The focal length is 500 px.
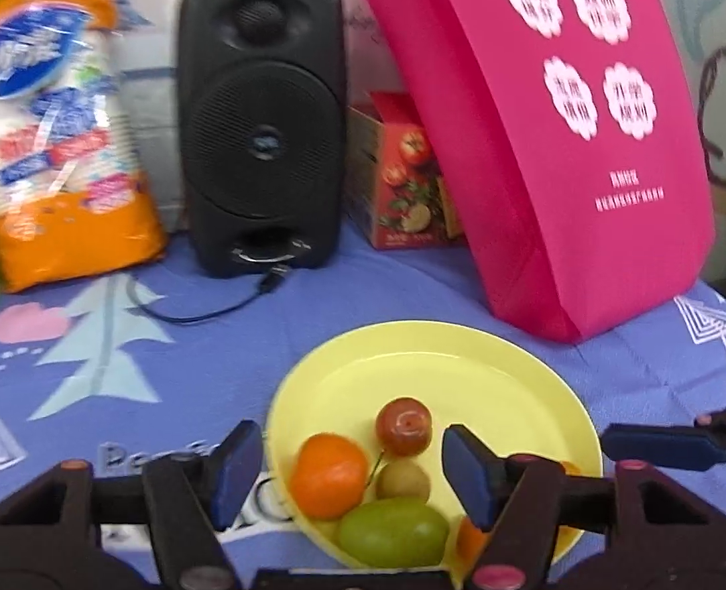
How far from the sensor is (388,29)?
14.71 inches

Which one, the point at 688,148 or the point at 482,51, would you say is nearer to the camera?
the point at 482,51

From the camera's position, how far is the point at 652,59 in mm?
400

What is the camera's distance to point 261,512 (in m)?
0.221

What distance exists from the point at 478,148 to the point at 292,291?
0.171 m

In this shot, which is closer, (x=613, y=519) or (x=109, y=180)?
(x=613, y=519)

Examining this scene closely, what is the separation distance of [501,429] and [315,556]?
0.438ft

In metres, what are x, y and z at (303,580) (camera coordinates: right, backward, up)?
(-0.008, -0.059, -0.038)

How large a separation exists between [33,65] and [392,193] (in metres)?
0.309

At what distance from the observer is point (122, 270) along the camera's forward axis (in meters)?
0.380

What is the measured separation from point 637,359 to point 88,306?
1.375 ft

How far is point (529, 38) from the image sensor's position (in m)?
0.349

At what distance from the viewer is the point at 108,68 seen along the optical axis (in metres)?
0.334

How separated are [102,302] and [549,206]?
329 mm

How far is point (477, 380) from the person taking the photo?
0.313 m

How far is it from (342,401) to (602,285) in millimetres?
212

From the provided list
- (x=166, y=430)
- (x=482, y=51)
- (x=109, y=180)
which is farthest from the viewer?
(x=109, y=180)

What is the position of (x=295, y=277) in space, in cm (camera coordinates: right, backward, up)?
(-5.2, -38.9, 1.3)

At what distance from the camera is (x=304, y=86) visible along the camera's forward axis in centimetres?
32.7

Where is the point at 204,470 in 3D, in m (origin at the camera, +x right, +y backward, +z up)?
(-0.033, -0.097, -0.037)

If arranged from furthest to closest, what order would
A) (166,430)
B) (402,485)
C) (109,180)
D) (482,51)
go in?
1. (109,180)
2. (482,51)
3. (166,430)
4. (402,485)

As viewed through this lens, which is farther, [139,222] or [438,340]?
[139,222]

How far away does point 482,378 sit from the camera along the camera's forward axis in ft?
1.032
